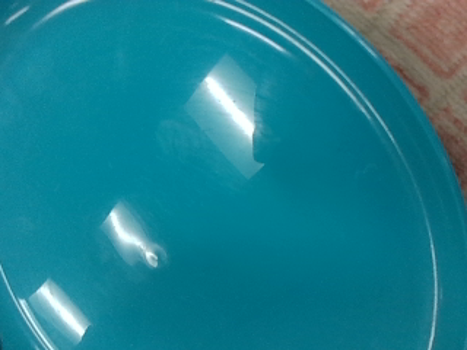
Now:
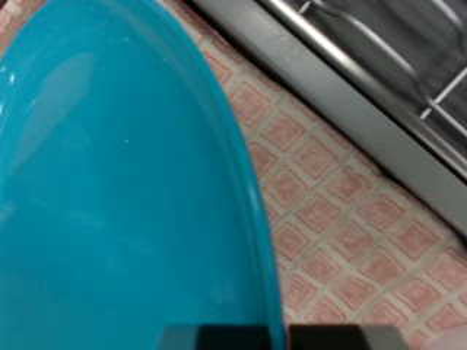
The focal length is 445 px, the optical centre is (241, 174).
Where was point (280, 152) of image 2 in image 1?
[440, 75]
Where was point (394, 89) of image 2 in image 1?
out of view
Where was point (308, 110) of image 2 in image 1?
out of view
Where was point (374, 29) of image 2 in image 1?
out of view
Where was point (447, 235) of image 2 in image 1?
out of view
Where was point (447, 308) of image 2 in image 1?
out of view
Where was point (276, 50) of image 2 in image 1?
out of view
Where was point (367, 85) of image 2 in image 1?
out of view
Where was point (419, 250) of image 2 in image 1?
out of view
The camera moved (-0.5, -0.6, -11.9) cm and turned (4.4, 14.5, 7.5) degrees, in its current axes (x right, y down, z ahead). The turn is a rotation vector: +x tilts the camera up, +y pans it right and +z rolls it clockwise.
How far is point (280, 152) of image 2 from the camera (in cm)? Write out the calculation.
In image 1: (440, 75)
Lens distortion: small
With the camera's turn undone = (440, 75) rotated by (-4.4, -14.5, -7.5) degrees = (304, 100)
Disparity in y = 100 - 152 = -52 px
Pixels from centre = 100 - 174 = -74 px
Depth = (focal length × move down - pixels from centre × move ahead) / disparity = (445 × (-0.6) - (-74) × (-11.9)) / (-52) = (-267 - 880.6) / (-52) = -1147.6 / (-52) = 22.1 cm
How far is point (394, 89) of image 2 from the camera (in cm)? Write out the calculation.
In image 1: out of view, so can't triangulate
Depth ≈ 26.9 cm
